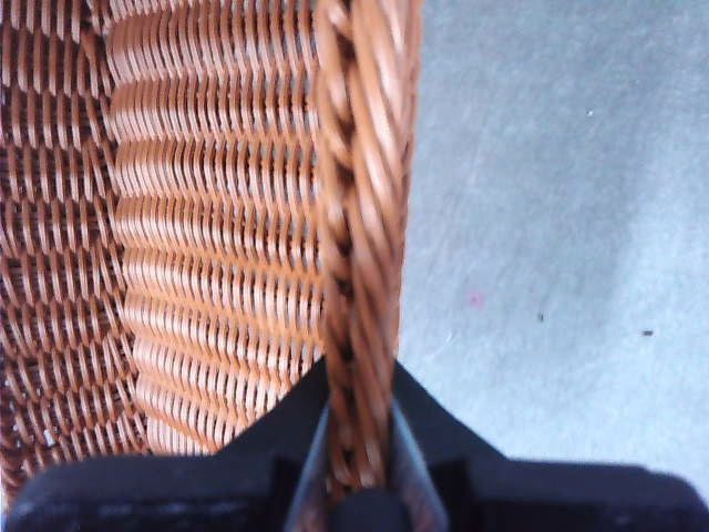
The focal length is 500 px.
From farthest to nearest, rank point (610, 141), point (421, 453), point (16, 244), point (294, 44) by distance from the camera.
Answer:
1. point (610, 141)
2. point (16, 244)
3. point (294, 44)
4. point (421, 453)

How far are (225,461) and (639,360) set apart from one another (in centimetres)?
26.7

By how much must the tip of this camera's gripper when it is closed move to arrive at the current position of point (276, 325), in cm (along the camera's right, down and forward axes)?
(-3.9, -0.3, 9.6)

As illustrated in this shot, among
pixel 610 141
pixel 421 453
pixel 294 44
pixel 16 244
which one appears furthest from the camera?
pixel 610 141

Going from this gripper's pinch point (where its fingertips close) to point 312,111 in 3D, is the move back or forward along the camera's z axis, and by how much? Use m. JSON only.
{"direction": "forward", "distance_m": 0.071}

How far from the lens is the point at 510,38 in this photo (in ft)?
0.90

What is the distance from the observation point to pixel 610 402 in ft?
0.91

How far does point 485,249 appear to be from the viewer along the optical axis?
288 millimetres

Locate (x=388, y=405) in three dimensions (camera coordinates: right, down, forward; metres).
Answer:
(0.006, 0.034, 0.119)

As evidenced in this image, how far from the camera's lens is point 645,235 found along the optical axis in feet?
0.87

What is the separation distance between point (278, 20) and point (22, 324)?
18.9cm

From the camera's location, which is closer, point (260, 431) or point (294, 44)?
point (260, 431)

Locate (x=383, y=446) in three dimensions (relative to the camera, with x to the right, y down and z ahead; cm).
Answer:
(0.5, 4.4, 12.0)

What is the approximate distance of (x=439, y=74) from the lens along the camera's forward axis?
28.5 centimetres

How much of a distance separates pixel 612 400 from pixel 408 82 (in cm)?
24.5

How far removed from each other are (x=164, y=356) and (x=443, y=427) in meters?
0.19

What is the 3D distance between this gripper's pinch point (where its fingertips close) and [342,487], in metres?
0.03

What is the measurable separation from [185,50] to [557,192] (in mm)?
200

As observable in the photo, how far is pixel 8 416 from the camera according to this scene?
24.2 cm

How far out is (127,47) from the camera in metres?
0.24

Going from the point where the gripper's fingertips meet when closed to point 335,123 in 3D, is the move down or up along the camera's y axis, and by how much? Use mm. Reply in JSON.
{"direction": "up", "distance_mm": 59}

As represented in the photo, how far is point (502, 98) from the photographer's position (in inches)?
10.91

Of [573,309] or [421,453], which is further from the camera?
[573,309]

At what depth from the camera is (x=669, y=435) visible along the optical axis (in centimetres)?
27.1

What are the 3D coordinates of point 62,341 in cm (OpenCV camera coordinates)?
(-15.3, 4.0, 25.6)

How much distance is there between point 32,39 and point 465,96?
0.710 feet

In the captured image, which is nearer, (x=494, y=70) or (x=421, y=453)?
(x=421, y=453)
